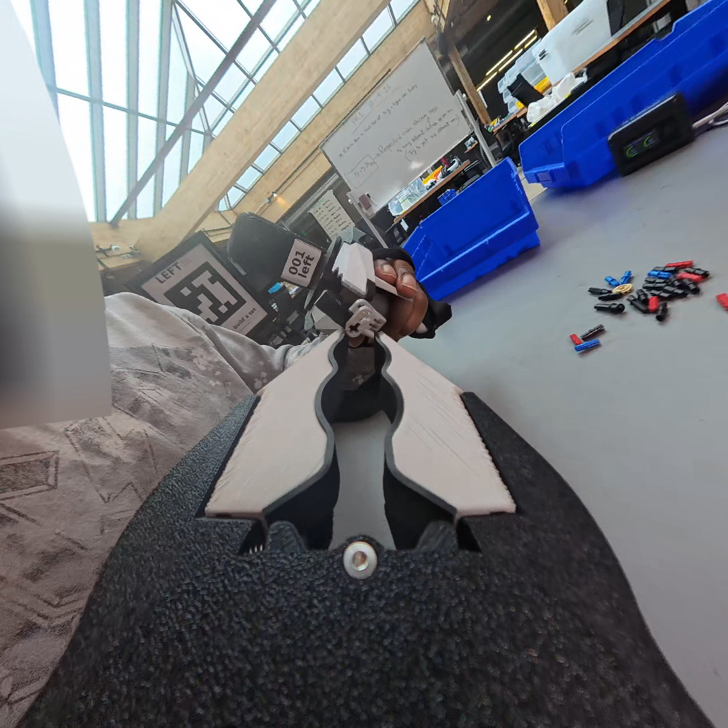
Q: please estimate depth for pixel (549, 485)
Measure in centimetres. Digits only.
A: 6.8
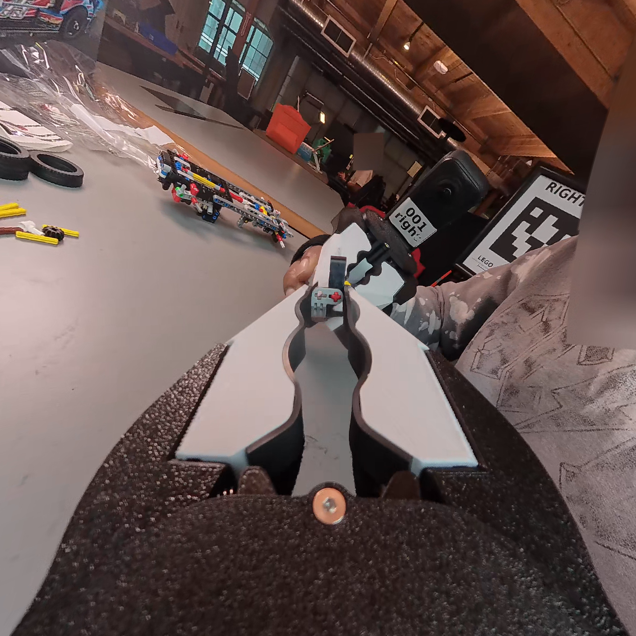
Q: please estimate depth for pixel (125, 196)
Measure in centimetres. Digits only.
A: 36.8
